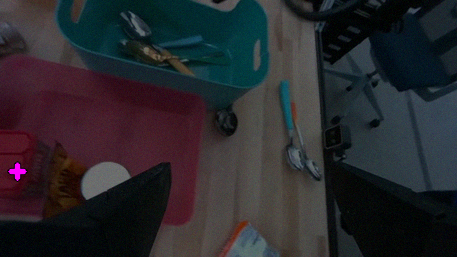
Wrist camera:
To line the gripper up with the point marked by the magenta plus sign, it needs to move 0.224 m left.
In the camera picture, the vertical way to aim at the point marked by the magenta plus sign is down.
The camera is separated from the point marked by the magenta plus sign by 0.230 m.
